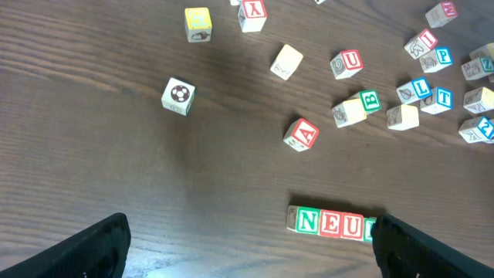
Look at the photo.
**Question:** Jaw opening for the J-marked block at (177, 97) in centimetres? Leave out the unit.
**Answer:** 3.2

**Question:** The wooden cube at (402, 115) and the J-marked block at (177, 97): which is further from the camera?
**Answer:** wooden cube

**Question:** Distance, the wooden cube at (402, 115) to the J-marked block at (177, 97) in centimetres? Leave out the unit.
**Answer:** 31.3

